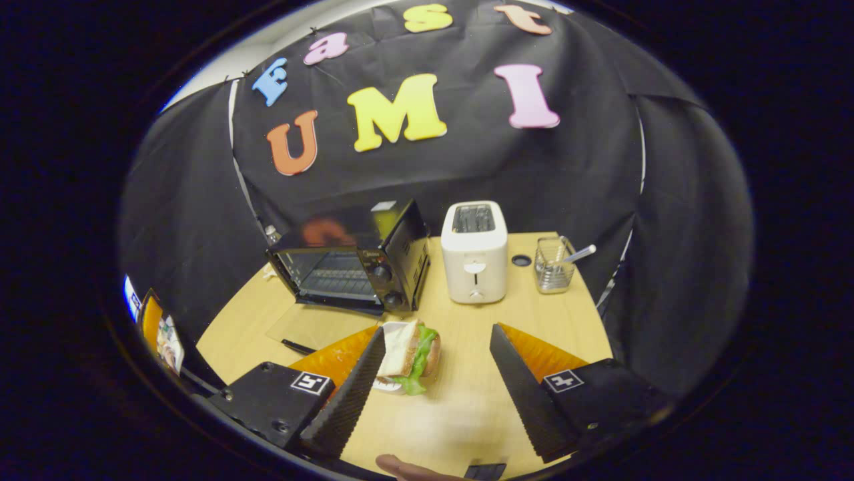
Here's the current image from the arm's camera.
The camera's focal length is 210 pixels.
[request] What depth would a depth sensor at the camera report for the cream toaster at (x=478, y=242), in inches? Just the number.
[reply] 15.0
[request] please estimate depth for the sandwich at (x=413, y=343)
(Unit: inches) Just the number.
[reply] 9.8
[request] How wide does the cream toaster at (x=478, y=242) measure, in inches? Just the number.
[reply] 4.8
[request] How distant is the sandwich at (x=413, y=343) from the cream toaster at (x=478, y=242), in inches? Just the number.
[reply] 8.9
